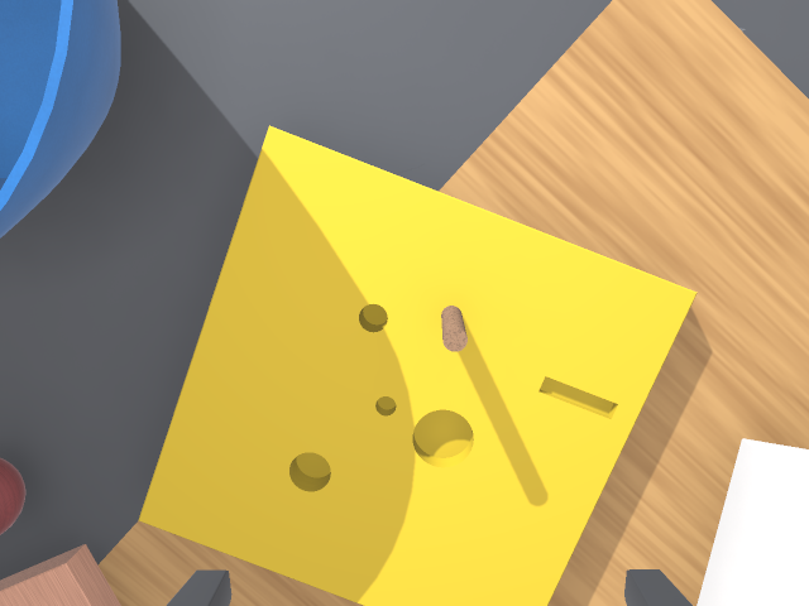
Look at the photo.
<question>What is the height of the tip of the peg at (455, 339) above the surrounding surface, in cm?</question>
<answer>4 centimeters.</answer>
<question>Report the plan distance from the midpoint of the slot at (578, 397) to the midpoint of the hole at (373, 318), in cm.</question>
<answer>8 centimeters.</answer>
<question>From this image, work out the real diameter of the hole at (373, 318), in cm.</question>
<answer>1 centimeter.</answer>
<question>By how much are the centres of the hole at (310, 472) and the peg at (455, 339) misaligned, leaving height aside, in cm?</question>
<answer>8 centimeters.</answer>
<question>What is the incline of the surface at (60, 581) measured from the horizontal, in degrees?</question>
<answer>0°.</answer>
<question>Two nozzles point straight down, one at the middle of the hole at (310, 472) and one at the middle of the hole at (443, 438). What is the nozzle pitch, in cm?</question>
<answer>5 centimeters.</answer>
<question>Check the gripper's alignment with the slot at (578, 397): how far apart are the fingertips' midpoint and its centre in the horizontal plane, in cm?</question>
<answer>6 centimeters.</answer>
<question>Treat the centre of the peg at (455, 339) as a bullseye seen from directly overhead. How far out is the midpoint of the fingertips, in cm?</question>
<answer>4 centimeters.</answer>
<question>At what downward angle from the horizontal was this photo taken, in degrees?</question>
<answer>80°.</answer>
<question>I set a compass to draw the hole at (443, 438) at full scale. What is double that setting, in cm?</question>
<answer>2 centimeters.</answer>
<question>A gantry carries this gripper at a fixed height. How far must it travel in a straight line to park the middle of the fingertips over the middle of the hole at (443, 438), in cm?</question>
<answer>1 centimeter.</answer>
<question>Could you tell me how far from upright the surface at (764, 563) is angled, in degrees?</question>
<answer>0°.</answer>
